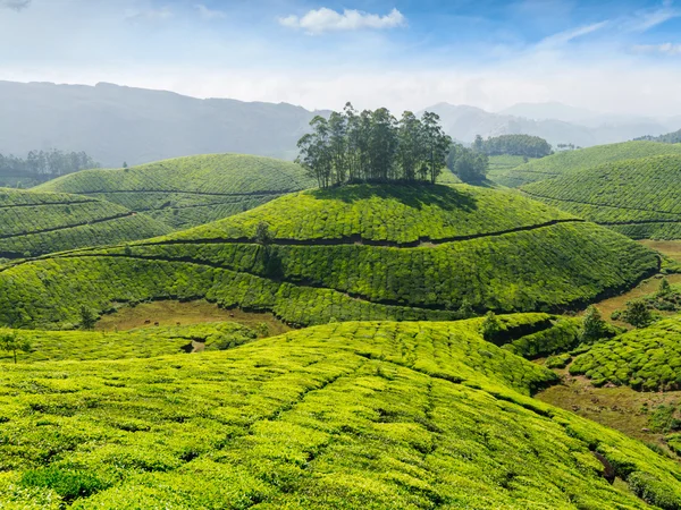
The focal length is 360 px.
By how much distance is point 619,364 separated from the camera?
223ft

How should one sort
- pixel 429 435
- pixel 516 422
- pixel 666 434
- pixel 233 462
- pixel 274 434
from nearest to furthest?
pixel 233 462
pixel 274 434
pixel 429 435
pixel 516 422
pixel 666 434

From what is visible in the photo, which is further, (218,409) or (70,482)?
(218,409)

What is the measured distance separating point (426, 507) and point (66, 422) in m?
22.0

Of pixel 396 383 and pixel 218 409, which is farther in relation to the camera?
pixel 396 383

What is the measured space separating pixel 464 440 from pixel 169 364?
33.8m

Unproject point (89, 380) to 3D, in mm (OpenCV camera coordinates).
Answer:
(-21043, 10498, 29734)

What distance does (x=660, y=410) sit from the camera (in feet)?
182

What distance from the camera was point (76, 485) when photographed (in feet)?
52.1

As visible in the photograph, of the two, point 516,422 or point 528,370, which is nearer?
point 516,422

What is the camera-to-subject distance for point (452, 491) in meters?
22.5

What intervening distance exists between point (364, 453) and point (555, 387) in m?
59.6

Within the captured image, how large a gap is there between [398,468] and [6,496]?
66.0 feet

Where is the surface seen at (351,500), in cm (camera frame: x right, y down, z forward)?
(57, 1305, 1886)

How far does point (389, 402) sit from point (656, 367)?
5720 centimetres

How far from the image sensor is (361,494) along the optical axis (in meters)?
19.3

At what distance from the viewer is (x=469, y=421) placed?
124 ft

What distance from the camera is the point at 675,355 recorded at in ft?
211

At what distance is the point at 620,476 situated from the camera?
3819cm

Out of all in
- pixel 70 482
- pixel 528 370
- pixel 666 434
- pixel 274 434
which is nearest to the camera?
pixel 70 482

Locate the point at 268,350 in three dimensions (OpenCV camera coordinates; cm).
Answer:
(-1188, 1580, 5853)

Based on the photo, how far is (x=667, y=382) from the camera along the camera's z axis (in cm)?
6044

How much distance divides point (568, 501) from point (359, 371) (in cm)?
2713
